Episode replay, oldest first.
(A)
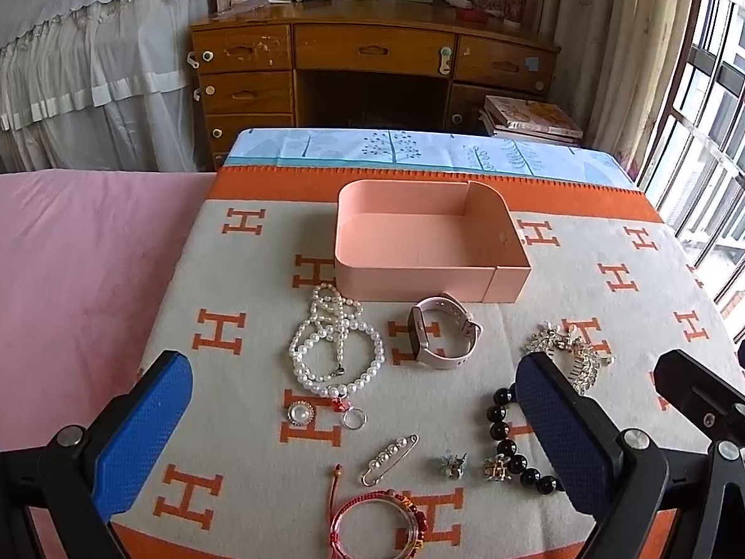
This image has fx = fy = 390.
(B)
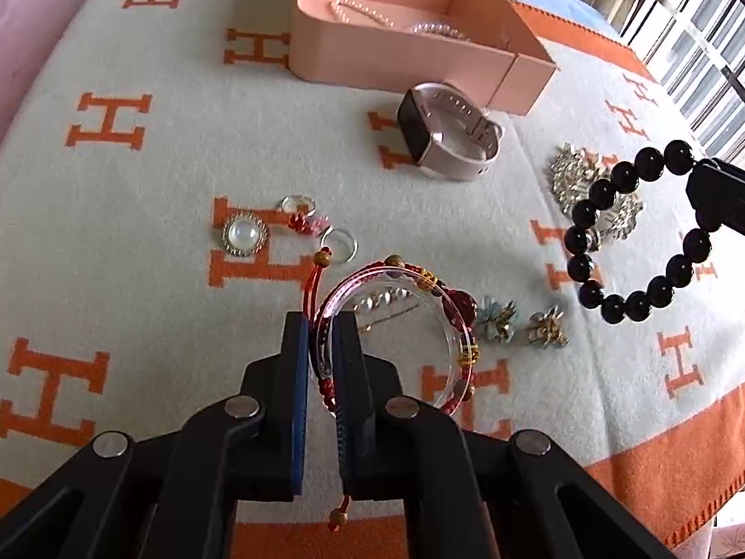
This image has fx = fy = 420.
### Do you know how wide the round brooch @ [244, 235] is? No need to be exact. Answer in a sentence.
The width across the round brooch @ [244, 235] works out to 0.02 metres.

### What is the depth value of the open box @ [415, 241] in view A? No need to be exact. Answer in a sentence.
The open box @ [415, 241] in view A sits 0.41 metres from the camera.

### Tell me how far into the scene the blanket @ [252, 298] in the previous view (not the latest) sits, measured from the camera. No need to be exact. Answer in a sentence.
Looking through the camera, the blanket @ [252, 298] in the previous view (not the latest) is about 0.35 metres away.

